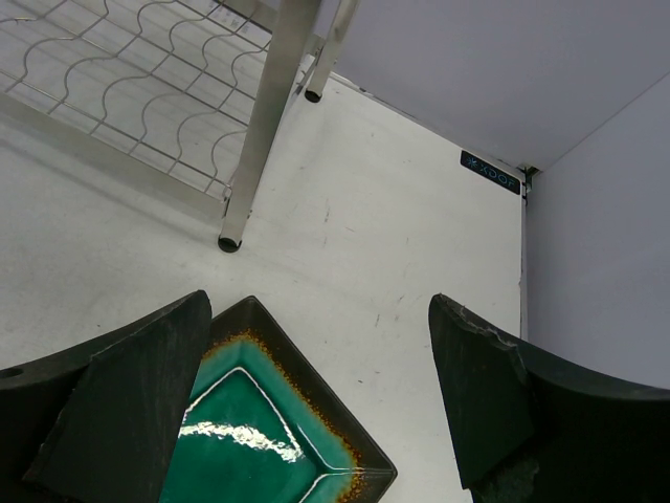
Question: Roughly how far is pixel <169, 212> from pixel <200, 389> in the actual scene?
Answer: approximately 18.0 cm

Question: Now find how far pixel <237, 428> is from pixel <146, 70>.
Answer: approximately 40.9 cm

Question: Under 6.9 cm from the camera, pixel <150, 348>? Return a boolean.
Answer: false

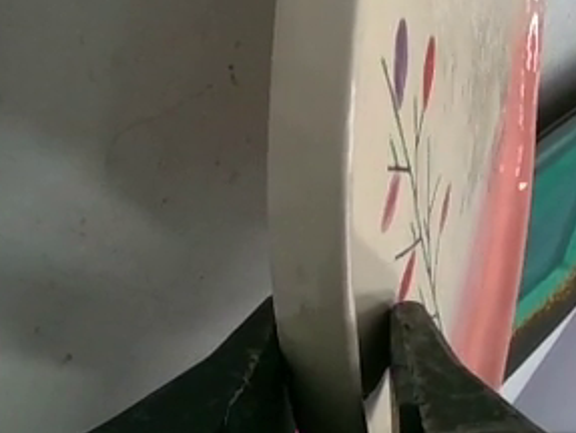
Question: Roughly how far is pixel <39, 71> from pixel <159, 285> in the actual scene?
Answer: approximately 8.1 cm

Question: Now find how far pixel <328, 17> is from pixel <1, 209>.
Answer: approximately 10.5 cm

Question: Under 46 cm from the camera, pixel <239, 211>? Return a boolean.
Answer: true

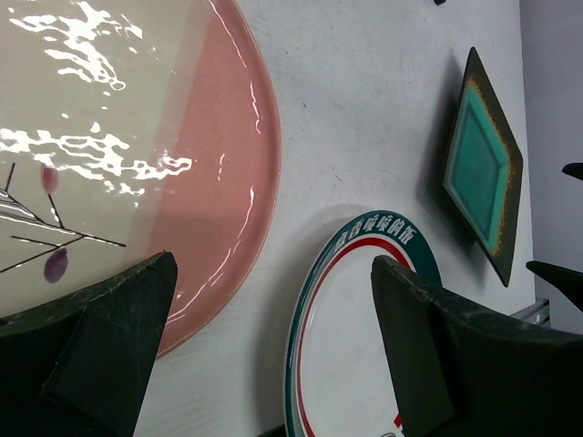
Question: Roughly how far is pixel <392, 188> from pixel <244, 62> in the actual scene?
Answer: approximately 17.2 cm

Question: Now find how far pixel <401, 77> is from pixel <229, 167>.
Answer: approximately 22.6 cm

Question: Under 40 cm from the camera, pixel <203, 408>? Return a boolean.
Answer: true

